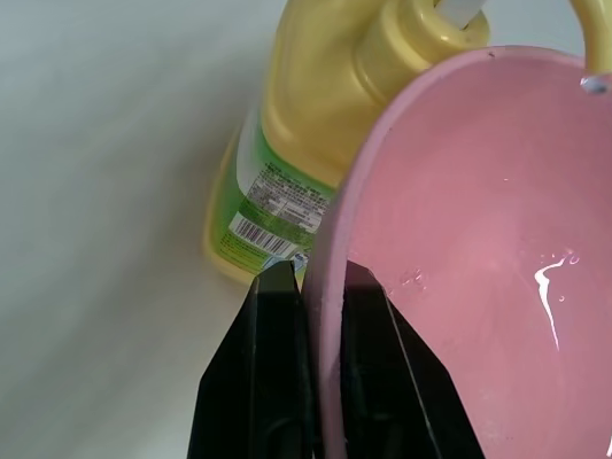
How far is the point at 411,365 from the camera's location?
64 mm

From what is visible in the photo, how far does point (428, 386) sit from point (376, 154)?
3.7cm

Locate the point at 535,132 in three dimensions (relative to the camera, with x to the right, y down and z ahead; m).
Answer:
(0.065, -0.027, 0.130)

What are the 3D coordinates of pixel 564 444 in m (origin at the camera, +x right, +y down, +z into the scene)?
(0.084, 0.070, 0.148)

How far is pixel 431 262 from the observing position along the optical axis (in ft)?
0.453

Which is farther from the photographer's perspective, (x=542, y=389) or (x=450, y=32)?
(x=542, y=389)

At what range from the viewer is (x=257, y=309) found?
0.224ft

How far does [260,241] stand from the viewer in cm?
19.2

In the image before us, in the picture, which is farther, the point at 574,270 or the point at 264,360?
the point at 574,270

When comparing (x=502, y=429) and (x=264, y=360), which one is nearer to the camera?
(x=264, y=360)

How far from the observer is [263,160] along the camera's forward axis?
0.511 feet

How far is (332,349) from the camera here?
6.6 cm

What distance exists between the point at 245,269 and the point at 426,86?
0.487ft

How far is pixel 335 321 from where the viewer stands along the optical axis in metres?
0.067

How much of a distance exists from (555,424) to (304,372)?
128 mm

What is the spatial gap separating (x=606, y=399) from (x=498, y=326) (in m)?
0.047

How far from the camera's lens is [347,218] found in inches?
2.82

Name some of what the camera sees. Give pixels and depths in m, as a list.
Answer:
- pink bowl [501,279]: 0.148 m
